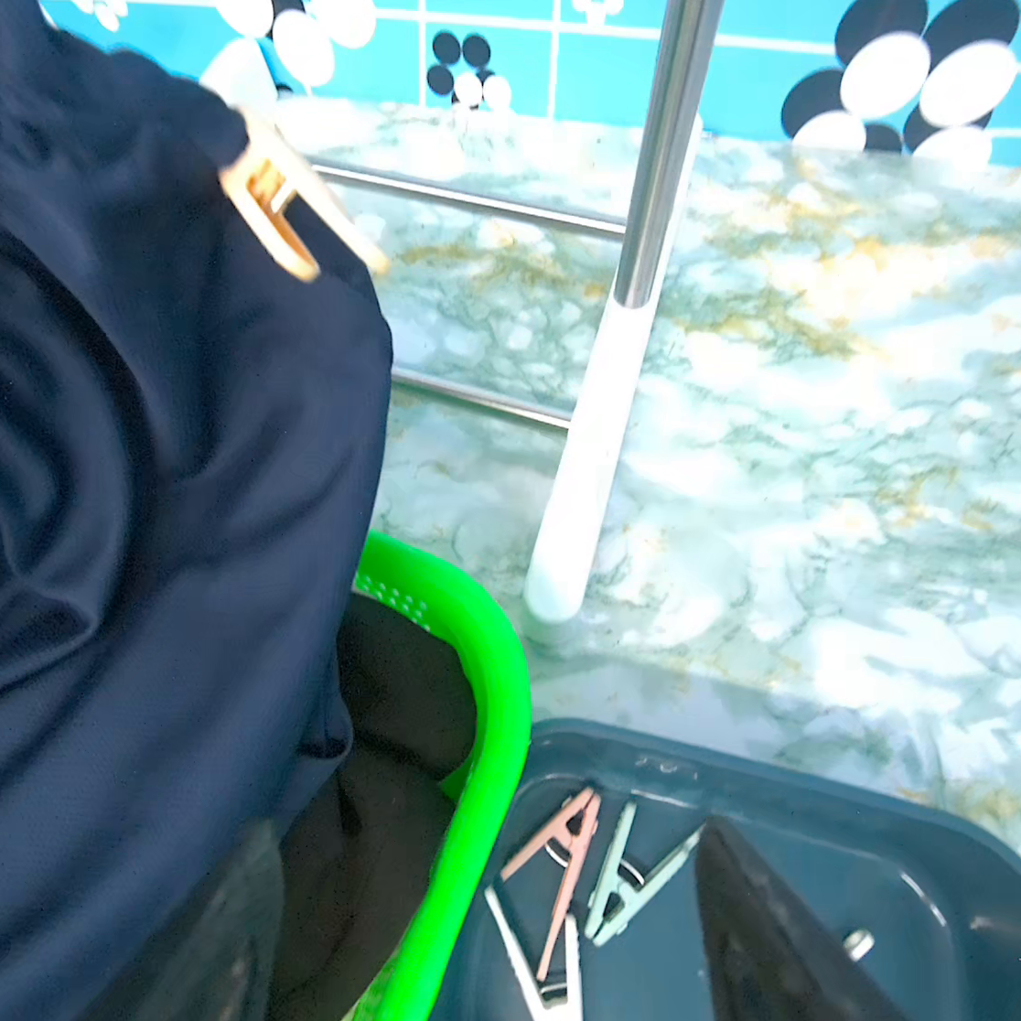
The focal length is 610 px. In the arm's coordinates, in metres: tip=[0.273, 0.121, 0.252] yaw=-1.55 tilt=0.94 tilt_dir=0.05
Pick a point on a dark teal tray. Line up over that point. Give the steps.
Dark teal tray: pixel (983, 872)
Spot straight below the gripper: (489, 845)
Gap right in the picture ≈ 0.215 m
Gap up in the picture ≈ -0.008 m
Picture right, in the arm's axes = (cos(yaw), sin(yaw)) = (cos(-1.55), sin(-1.55)) = (0.021, -1.000)
Picture up, in the arm's axes = (-sin(yaw), cos(yaw)) = (1.000, 0.021)
Move = gap right × picture right + gap up × picture up = 0.215 × (0.021, -1.000) + (-0.008) × (1.000, 0.021) = (-0.003, -0.215) m
Target = tip + move = (0.273, 0.121) + (-0.003, -0.215) = (0.270, -0.094) m
Length of the move = √((-0.003)² + (-0.215)²) = 0.215 m
Lined up already (within 0.02 m)? 0.215 ≥ 0.02, so no
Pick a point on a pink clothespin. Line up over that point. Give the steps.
Pink clothespin: pixel (574, 875)
Spot straight below the gripper: (489, 845)
Gap right in the picture ≈ 0.039 m
Gap up in the picture ≈ -0.012 m
Picture right, in the arm's axes = (cos(yaw), sin(yaw)) = (cos(-1.55), sin(-1.55)) = (0.021, -1.000)
Picture up, in the arm's axes = (-sin(yaw), cos(yaw)) = (1.000, 0.021)
Move = gap right × picture right + gap up × picture up = 0.039 × (0.021, -1.000) + (-0.012) × (1.000, 0.021) = (-0.011, -0.039) m
Target = tip + move = (0.273, 0.121) + (-0.011, -0.039) = (0.262, 0.082) m
Length of the move = √((-0.011)² + (-0.039)²) = 0.041 m
Lined up already (within 0.02 m)? 0.041 ≥ 0.02, so no
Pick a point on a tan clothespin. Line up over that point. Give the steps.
Tan clothespin: pixel (261, 184)
Spot straight below the gripper: (489, 845)
Gap right in the picture ≈ -0.060 m
Gap up in the picture ≈ 0.152 m
Picture right, in the arm's axes = (cos(yaw), sin(yaw)) = (cos(-1.55), sin(-1.55)) = (0.021, -1.000)
Picture up, in the arm's axes = (-sin(yaw), cos(yaw)) = (1.000, 0.021)
Move = gap right × picture right + gap up × picture up = -0.060 × (0.021, -1.000) + 0.152 × (1.000, 0.021) = (0.151, 0.063) m
Target = tip + move = (0.273, 0.121) + (0.151, 0.063) = (0.424, 0.184) m
Length of the move = √(0.151² + 0.063²) = 0.164 m
Lined up already (within 0.02 m)? 0.164 ≥ 0.02, so no
